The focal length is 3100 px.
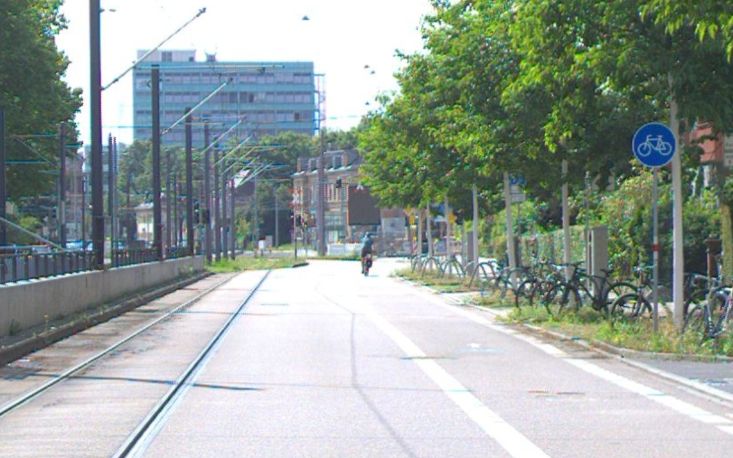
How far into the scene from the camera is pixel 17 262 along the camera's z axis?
44663 mm

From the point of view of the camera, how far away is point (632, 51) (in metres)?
41.1

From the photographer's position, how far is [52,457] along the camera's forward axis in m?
21.6

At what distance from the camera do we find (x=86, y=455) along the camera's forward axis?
849 inches

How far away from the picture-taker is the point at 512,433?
24760 millimetres
